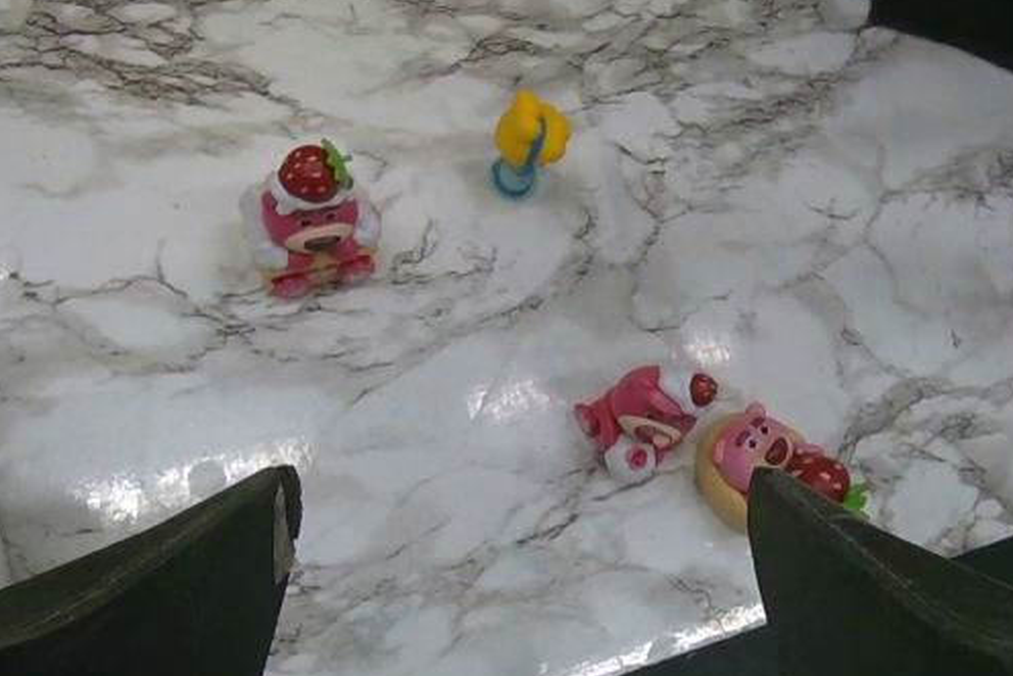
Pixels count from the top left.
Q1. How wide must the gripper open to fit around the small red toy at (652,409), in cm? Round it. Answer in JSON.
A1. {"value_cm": 4}

